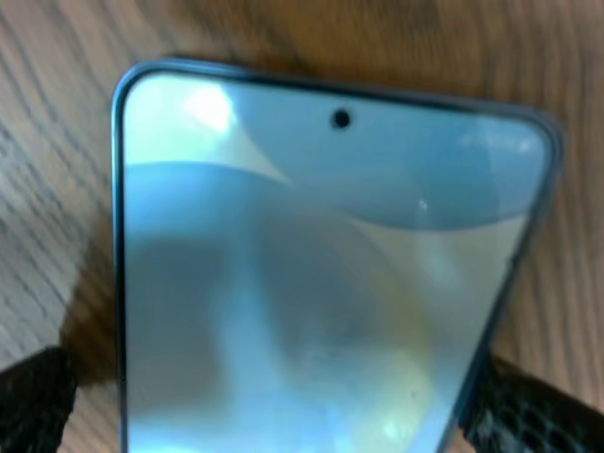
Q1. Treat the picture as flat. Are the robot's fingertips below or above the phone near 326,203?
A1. below

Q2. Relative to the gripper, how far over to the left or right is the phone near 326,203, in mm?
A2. 11 mm to the right

